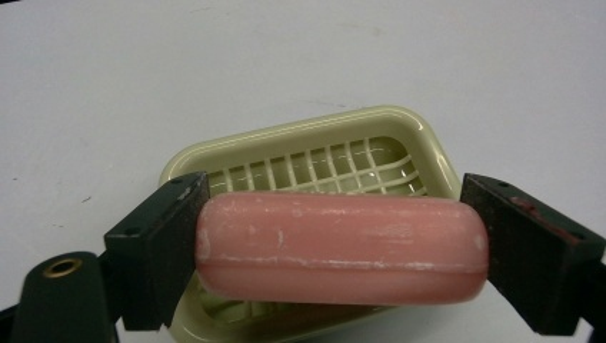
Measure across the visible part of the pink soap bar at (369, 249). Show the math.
Physical size ~ 7.2 cm
Endpoints: (196, 244), (486, 254)
Size in the image = sqrt((486 - 196)**2 + (254 - 244)**2) = 290 px
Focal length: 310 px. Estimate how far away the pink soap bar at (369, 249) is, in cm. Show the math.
Depth = focal length * physical size / size in the image = 310 * 7.2 / 290 = 7.7 cm
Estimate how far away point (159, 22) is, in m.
0.224
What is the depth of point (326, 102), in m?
0.190
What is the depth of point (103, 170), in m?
0.167
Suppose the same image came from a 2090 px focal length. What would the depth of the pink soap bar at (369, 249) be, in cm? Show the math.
Depth = focal length * physical size / size in the image = 2090 * 7.2 / 290 = 51.9 cm
